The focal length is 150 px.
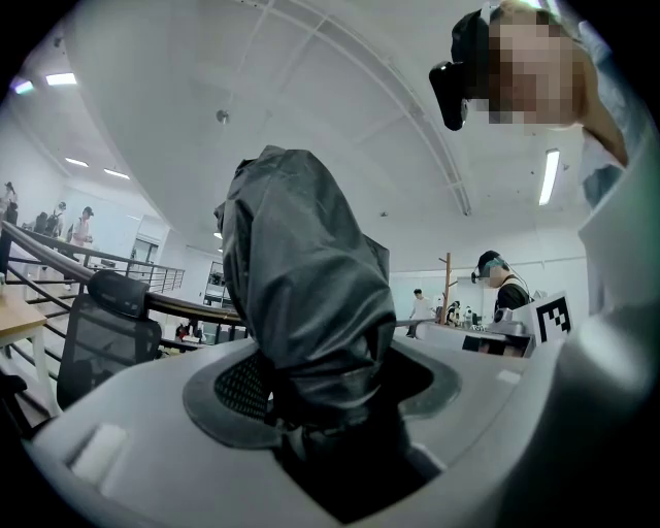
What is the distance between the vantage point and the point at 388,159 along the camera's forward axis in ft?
7.81

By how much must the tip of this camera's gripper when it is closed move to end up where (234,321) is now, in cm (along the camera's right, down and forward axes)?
(-49.7, 28.2, 63.7)

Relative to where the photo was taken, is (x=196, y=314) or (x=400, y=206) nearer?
(x=196, y=314)

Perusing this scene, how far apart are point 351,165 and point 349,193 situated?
2.873 ft

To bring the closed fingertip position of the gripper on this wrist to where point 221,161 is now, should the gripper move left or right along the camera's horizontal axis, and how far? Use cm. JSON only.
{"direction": "left", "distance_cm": 229.7}

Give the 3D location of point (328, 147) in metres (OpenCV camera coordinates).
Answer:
(0.069, -1.978, 2.405)

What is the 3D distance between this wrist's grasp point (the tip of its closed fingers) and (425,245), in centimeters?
436.6

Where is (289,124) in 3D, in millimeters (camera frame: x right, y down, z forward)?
(-570, -2194, 2014)

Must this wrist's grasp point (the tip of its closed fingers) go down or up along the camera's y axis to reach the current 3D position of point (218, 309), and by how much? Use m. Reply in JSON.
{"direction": "down", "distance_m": 0.212}

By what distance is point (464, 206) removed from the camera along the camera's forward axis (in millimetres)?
2696

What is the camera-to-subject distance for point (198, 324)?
5800mm

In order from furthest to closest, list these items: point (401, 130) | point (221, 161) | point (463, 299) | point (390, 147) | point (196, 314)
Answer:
1. point (463, 299)
2. point (221, 161)
3. point (390, 147)
4. point (401, 130)
5. point (196, 314)

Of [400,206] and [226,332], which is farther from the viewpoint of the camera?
[226,332]

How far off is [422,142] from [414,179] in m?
0.88

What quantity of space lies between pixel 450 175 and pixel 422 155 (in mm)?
691

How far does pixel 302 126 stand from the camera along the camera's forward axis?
203.9 centimetres

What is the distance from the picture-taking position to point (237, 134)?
2.15 m

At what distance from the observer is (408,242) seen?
396.1cm

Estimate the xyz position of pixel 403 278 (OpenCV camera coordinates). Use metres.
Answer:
(2.790, 0.680, 5.122)

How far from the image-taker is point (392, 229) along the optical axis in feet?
14.42

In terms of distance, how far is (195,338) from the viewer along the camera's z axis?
5395 millimetres

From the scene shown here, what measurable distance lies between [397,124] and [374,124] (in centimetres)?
33.2

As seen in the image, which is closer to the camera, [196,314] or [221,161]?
[196,314]

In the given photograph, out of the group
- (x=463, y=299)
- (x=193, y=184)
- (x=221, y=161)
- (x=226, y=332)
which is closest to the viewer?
(x=221, y=161)

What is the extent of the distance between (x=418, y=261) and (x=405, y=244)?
0.59m

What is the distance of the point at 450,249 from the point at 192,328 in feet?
32.62

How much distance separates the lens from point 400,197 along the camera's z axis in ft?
10.73
